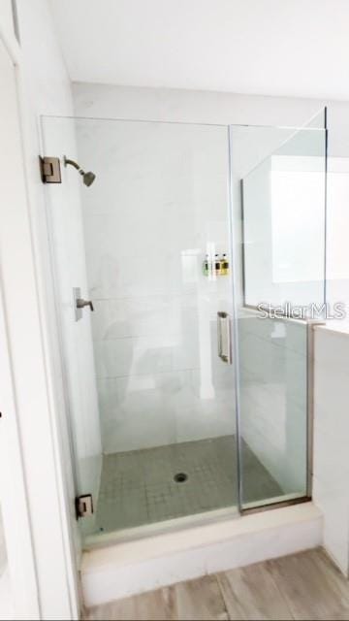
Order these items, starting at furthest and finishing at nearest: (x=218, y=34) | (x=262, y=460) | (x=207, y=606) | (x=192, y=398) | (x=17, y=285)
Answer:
(x=192, y=398) > (x=262, y=460) > (x=218, y=34) > (x=207, y=606) > (x=17, y=285)

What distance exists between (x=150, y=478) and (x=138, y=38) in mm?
2451

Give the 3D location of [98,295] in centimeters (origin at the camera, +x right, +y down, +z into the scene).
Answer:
(-51, -10, 193)

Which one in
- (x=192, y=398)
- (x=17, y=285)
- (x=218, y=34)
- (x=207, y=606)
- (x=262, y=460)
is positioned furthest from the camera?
(x=192, y=398)

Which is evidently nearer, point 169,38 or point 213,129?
point 169,38

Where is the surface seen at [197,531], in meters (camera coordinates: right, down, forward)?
(0.10, 1.00, 1.32)

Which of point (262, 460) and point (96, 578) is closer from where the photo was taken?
point (96, 578)

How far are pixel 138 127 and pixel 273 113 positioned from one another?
39.9 inches

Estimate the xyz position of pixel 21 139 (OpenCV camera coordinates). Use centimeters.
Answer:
(-45, -50, 86)

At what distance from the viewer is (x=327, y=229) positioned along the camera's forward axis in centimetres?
205

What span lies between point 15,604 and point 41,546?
221mm

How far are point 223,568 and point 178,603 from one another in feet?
0.76

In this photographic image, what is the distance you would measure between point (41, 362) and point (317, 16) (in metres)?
2.01

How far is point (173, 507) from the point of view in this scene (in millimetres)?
1510

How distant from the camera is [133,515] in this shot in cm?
146

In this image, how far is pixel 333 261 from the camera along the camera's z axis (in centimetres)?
216

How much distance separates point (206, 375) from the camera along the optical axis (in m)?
2.15

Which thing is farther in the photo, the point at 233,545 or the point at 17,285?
the point at 233,545

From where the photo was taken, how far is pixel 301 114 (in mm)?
2117

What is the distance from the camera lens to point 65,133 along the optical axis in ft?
4.69

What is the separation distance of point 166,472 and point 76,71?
2.50 m

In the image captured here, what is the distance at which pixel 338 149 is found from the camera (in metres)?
2.05

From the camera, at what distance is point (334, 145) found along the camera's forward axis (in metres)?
2.05
